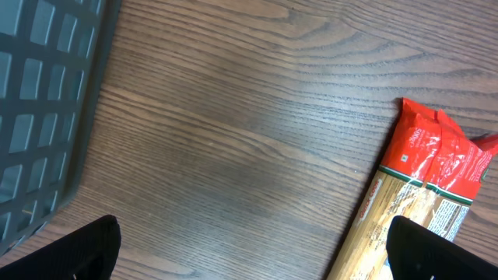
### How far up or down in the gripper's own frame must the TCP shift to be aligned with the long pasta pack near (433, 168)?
down: 45 mm

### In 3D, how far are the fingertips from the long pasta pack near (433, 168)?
~201 mm

